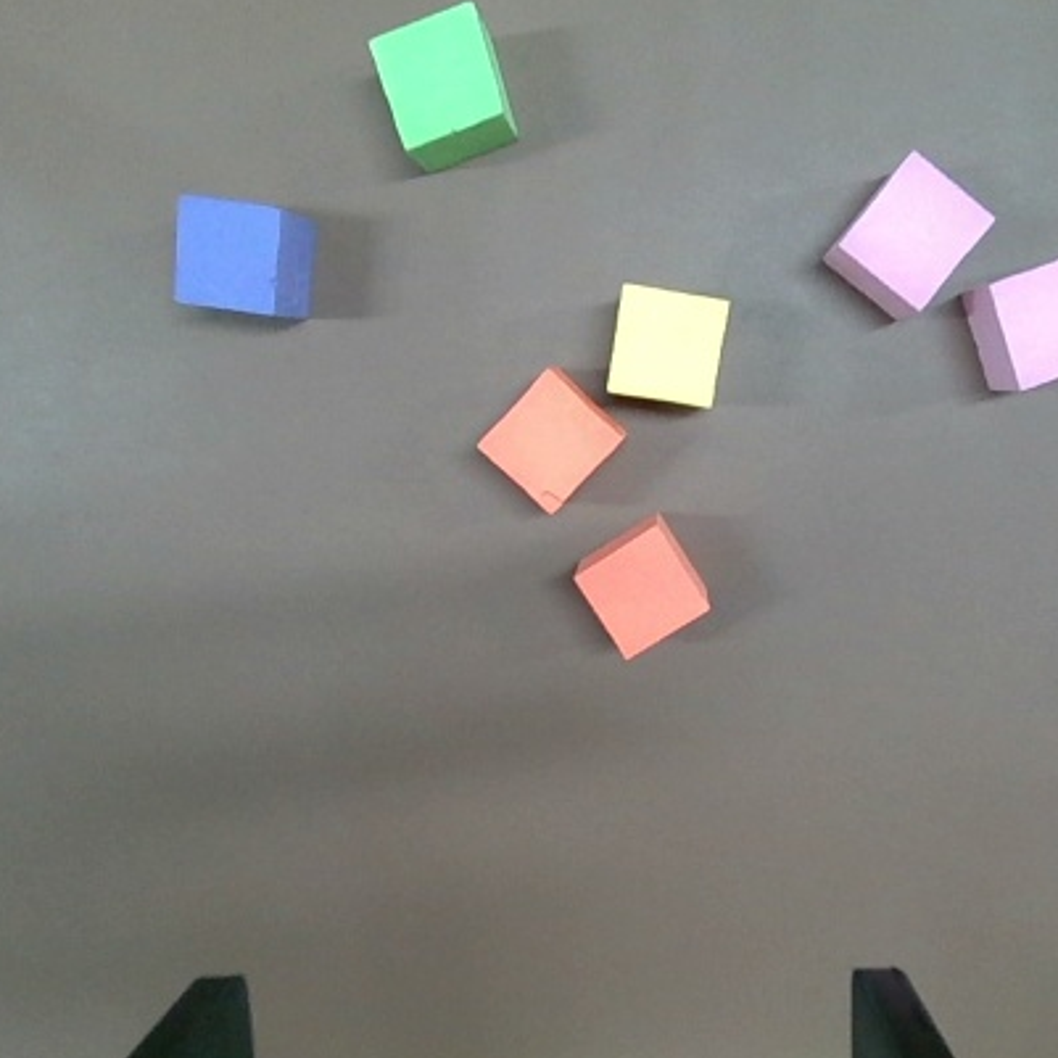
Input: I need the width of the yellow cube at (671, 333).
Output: Approximately 57 mm
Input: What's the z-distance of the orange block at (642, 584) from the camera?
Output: Approximately 599 mm
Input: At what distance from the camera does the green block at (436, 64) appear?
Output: Approximately 547 mm
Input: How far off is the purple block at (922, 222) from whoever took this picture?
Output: Approximately 548 mm
